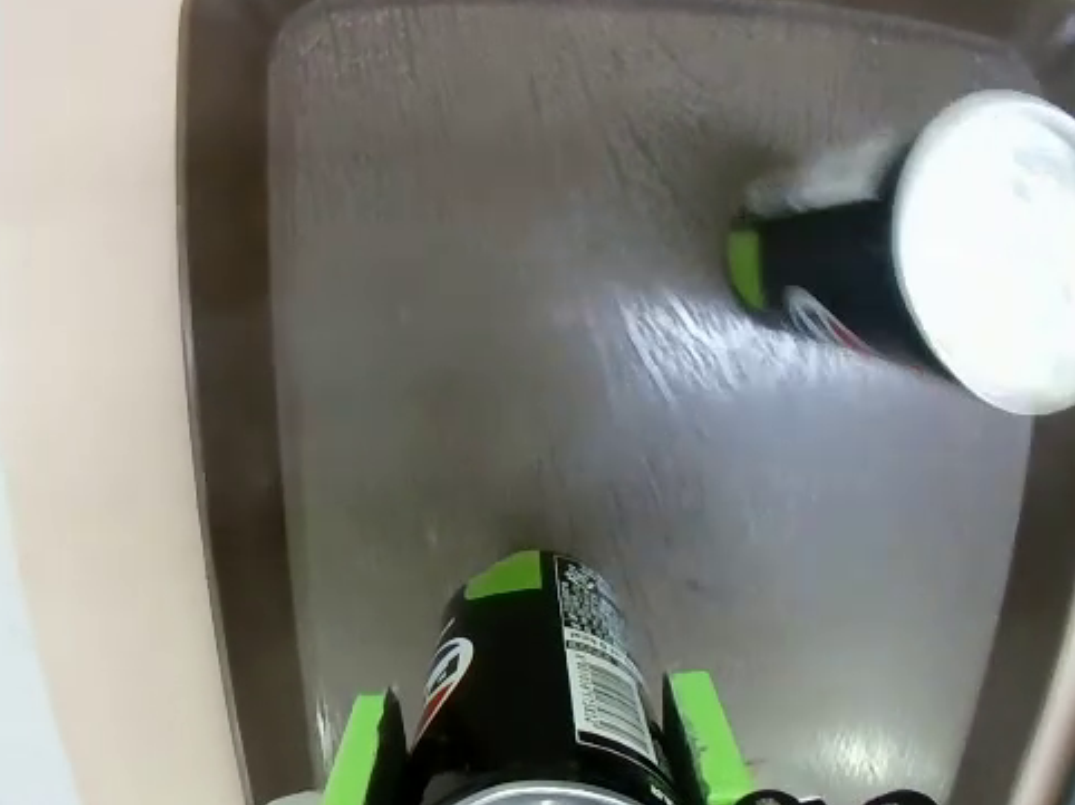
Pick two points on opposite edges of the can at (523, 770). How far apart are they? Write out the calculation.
Physical span ≈ 4.1 cm
Endpoints: (408, 775), (667, 766)
Span in the image = √((667 - 408)² + (775 - 766)²) = 259 px
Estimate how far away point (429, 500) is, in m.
0.249
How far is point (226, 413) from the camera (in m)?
0.231
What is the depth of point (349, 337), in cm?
23.5
